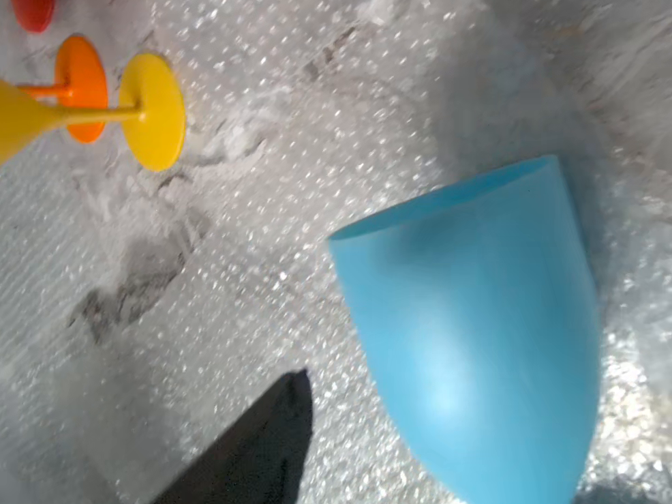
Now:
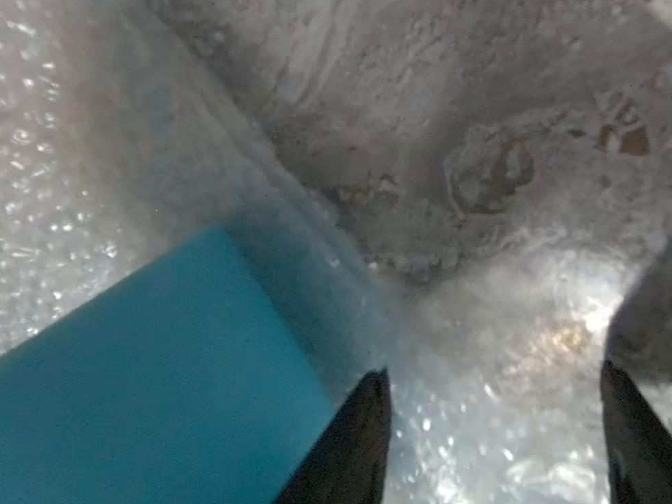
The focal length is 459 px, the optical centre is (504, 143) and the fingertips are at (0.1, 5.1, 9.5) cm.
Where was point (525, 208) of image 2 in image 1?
out of view
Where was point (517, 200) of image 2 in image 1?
out of view
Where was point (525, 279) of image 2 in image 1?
out of view
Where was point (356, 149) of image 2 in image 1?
[623, 134]
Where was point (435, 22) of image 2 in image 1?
out of view
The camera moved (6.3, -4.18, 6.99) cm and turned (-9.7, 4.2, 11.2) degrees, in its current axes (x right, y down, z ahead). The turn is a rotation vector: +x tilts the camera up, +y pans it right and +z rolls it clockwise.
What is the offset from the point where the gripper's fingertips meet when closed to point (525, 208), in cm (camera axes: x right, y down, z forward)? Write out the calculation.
Same point in image 1: out of view, so can't triangulate
Estimated depth ≈ 9.6 cm
Right of the camera = (x - centre x) × depth / focal length = (525 - 504) × 9.6 / 459 = 0.4 cm
Down from the camera = (y - centre y) × depth / focal length = (208 - 143) × 9.6 / 459 = 1.4 cm
From the fingertips = (right, down, depth) - fingertips = (0.4, 1.4, 9.6) - (0.1, 5.1, 9.5) = (0.3, -3.7, 0.1) cm
If I closed now, would that point be between the fingertips? no
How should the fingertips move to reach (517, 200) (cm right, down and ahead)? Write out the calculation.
Same point in image 1: out of view, so can't triangulate
Estimated depth ≈ 9.6 cm
Right of the camera = (x - centre x) × depth / focal length = (517 - 504) × 9.6 / 459 = 0.3 cm
Down from the camera = (y - centre y) × depth / focal length = (200 - 143) × 9.6 / 459 = 1.2 cm
From the fingertips = (right, down, depth) - fingertips = (0.3, 1.2, 9.6) - (0.1, 5.1, 9.5) = (0.2, -3.9, 0.1) cm
If I closed now, would that point be between the fingertips? no
